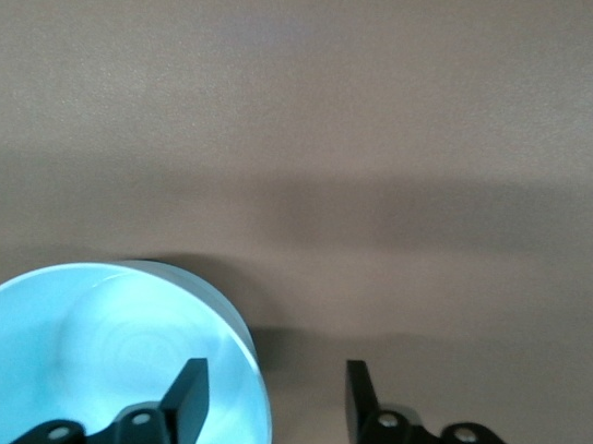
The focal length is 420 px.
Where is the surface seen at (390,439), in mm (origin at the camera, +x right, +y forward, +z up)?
(24, 105, -55)

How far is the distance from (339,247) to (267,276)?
0.033 metres

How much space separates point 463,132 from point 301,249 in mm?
81

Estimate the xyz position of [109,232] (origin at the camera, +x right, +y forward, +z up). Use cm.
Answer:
(-7.8, 17.8, -0.5)

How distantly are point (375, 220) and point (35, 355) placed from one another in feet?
0.489

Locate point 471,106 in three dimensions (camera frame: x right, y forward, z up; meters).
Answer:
(0.070, 0.167, 0.046)

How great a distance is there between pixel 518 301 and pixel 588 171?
0.061m

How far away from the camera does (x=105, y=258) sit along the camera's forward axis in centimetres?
18.0

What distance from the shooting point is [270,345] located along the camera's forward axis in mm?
185

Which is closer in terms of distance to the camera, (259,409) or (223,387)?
(259,409)

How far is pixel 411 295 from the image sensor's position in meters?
0.180

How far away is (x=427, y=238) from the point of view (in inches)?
6.93

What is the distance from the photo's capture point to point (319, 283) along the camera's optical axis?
0.590 ft

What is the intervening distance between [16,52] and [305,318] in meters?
0.157

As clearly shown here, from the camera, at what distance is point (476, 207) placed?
17.4 centimetres

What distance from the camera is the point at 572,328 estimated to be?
0.181 metres

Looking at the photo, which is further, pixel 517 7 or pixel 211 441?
pixel 211 441

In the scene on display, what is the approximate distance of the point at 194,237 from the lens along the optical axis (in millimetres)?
178

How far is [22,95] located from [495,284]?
20.9 centimetres

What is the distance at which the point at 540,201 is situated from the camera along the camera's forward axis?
172 mm
